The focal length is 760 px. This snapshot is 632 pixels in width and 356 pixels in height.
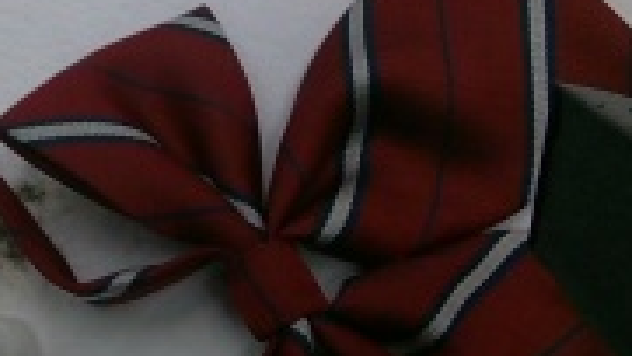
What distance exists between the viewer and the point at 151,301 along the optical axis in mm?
161

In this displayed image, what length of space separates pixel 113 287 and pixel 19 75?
0.060 m

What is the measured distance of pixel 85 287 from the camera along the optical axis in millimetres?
153

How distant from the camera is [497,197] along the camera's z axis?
164mm

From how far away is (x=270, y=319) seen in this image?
0.147 m

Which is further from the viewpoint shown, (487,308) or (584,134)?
(487,308)

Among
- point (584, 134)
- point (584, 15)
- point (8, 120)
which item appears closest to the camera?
point (584, 134)

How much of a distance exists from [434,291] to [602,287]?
6.0 cm

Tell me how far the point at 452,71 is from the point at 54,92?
8.4 centimetres

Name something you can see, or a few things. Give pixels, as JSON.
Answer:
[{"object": "striped bow tie", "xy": [382, 246]}]

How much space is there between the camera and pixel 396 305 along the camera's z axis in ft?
0.496

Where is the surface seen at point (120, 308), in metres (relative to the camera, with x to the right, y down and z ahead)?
(-0.042, 0.028, 0.160)

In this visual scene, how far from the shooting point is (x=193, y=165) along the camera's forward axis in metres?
0.161

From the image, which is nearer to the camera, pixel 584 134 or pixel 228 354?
pixel 584 134

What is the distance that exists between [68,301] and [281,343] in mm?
49

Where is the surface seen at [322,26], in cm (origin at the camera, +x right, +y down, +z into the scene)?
(0.1, -3.6, 18.0)

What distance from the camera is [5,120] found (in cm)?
14.8

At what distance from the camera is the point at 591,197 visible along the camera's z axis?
0.316ft
